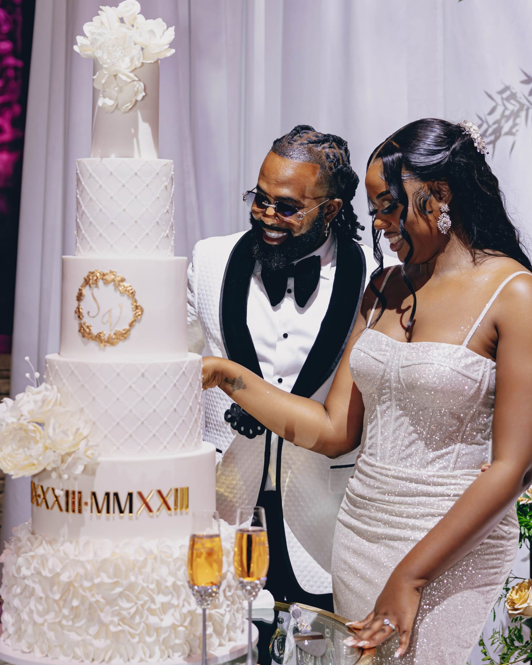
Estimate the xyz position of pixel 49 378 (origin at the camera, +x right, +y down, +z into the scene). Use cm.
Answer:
(-43, 9, 180)

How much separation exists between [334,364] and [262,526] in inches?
35.2

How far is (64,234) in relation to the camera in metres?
3.61

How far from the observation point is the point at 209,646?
168cm

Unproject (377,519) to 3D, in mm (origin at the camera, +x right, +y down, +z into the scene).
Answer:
(255, 428, 2030)

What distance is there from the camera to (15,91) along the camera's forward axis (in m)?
4.07

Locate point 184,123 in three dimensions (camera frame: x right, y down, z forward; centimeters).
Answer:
(-32, -82, 352)

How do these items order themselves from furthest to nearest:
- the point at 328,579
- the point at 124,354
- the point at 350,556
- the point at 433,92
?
the point at 433,92 > the point at 328,579 > the point at 350,556 > the point at 124,354

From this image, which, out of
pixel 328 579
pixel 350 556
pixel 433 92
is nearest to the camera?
pixel 350 556

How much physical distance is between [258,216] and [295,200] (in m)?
0.11

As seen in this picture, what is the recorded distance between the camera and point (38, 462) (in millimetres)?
1690

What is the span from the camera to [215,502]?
200cm

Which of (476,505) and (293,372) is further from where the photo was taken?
(293,372)

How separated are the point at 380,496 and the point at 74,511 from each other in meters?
0.70

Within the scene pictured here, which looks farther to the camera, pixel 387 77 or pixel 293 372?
pixel 387 77

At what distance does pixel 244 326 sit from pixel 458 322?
0.74 m

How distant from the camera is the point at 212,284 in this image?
8.48 feet

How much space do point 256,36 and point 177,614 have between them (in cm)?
241

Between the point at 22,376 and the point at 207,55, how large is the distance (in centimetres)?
147

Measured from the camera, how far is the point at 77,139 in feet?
11.6

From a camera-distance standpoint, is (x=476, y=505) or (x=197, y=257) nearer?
(x=476, y=505)

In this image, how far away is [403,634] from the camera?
69.8 inches

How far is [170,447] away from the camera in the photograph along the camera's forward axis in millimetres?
1765
